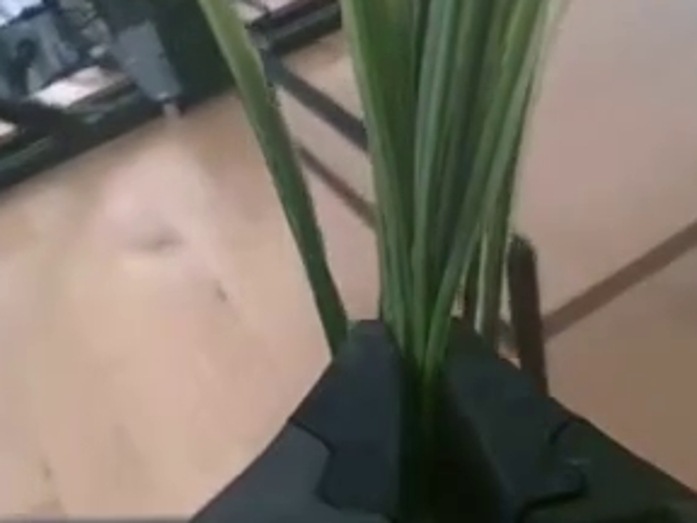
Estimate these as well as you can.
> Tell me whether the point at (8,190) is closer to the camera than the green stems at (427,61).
Nope.
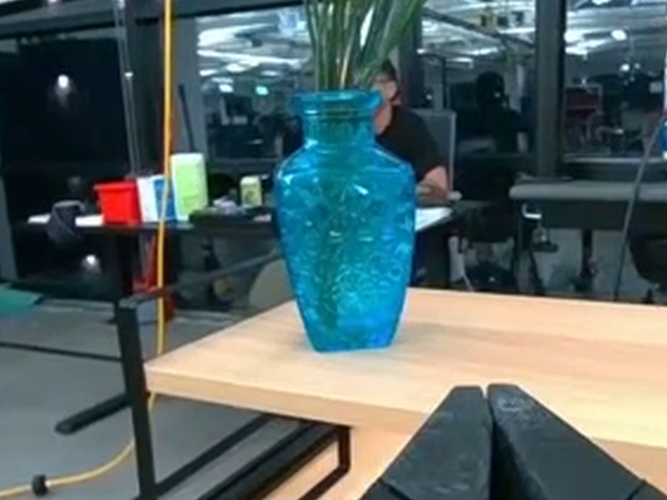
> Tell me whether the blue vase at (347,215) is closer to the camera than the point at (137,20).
Yep.
